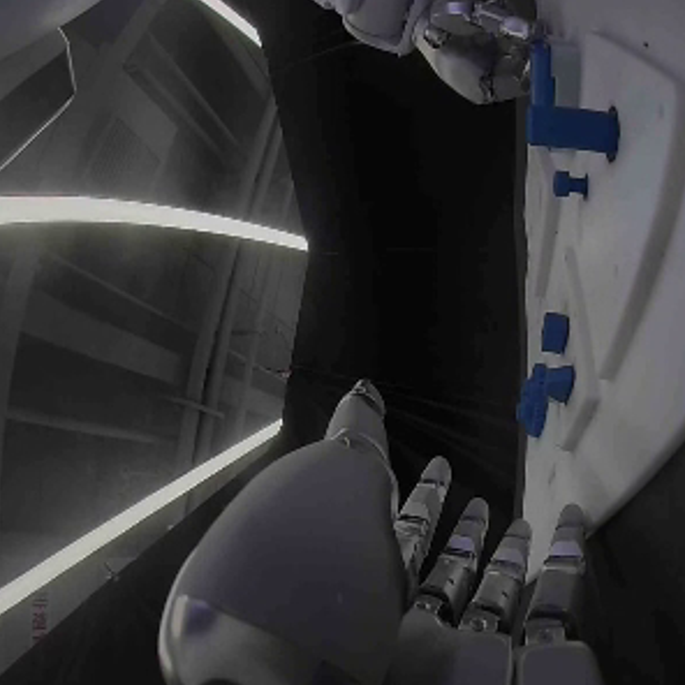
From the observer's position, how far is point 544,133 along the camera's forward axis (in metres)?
0.114

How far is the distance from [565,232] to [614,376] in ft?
0.465

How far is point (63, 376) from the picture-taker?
5.430 feet

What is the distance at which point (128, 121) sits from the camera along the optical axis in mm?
1986

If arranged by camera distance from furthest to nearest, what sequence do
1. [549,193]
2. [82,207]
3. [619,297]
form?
[82,207]
[549,193]
[619,297]

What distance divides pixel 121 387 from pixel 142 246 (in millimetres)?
869

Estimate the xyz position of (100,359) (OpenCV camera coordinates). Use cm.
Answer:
(-174.5, 2.6, 189.3)

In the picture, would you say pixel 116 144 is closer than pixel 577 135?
No

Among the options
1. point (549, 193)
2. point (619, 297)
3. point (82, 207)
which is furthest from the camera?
point (82, 207)

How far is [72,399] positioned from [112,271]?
2.534 ft

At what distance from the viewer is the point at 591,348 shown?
0.485 ft

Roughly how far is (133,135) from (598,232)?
9.596 feet

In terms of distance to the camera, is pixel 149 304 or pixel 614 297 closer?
pixel 614 297

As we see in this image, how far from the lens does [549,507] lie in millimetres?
193

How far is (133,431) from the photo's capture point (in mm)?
2093

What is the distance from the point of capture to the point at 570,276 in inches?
7.14

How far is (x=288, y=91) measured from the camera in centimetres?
143.9

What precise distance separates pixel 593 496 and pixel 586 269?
9.9 cm

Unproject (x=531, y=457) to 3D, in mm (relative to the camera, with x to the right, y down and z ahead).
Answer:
(197, 88, 281)

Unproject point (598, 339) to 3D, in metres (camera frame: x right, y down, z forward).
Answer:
(0.123, -0.007, 0.124)

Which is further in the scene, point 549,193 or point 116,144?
point 116,144

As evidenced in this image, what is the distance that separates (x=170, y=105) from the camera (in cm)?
227.3

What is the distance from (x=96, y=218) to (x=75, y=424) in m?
1.264
